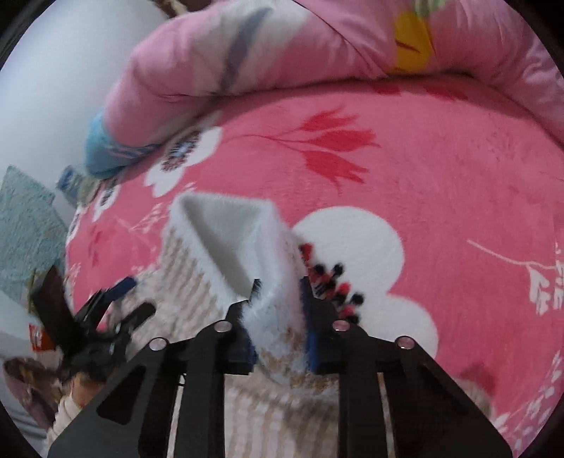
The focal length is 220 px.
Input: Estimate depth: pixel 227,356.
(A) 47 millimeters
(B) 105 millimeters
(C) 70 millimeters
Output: (C) 70 millimeters
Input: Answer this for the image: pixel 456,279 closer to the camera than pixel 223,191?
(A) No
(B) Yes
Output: (B) Yes
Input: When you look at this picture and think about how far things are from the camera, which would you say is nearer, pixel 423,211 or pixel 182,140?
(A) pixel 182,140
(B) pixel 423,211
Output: (B) pixel 423,211
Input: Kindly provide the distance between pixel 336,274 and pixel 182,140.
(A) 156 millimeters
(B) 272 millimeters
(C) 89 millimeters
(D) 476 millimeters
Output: (D) 476 millimeters
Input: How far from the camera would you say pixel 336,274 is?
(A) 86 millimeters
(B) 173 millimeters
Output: (B) 173 millimeters
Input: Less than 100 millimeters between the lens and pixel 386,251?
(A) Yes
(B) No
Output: (B) No
